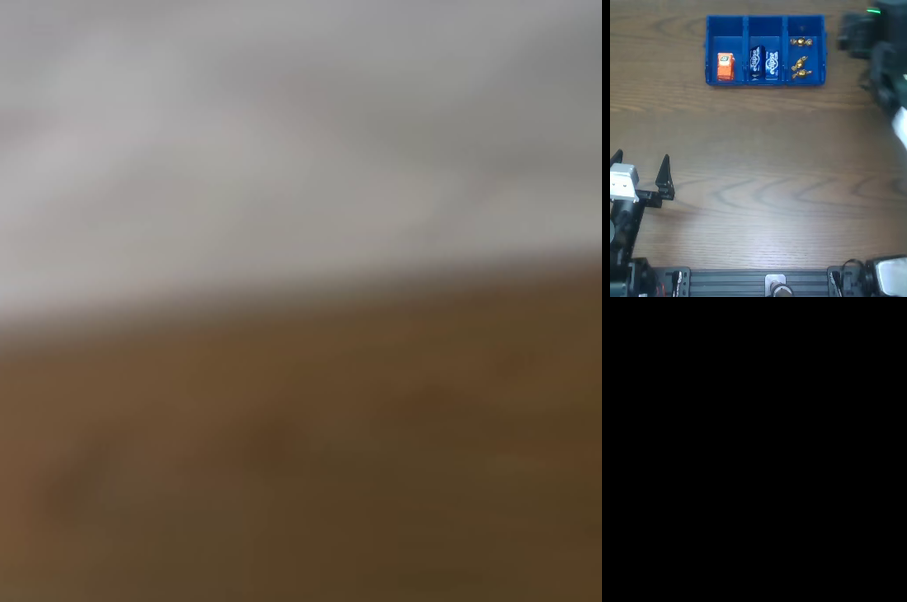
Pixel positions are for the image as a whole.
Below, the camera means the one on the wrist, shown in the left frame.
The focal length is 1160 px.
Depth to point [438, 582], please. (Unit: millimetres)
464 millimetres
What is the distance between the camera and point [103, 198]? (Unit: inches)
18.4 inches
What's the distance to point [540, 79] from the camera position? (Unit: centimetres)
48.0 centimetres
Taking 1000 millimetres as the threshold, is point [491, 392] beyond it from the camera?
nope
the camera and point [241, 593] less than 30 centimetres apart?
nope
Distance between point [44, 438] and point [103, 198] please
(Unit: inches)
4.2 inches
